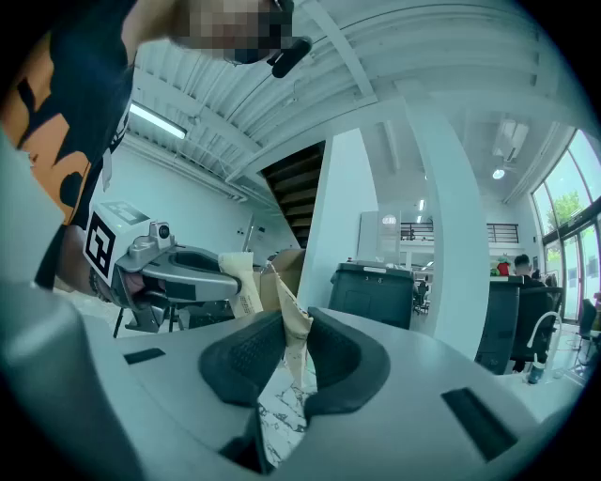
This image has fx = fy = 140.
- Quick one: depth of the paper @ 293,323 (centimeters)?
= 10
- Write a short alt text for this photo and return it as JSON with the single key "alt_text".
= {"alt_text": "Fisheye view from a gripper in a bright, white-walled room, with a person standing close by on the left."}
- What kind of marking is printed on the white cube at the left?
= It has bold black-and-white square markers, like fiducial tags.
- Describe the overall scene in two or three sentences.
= A wide fisheye view looks past a grey gripper with dark jaw pads into a bright, white interior with tall windows on the right. A person leans in at the upper left, near a second gripper device that carries a cube with printed markers. Dark storage bins, a staircase and a seated person can be seen further back.
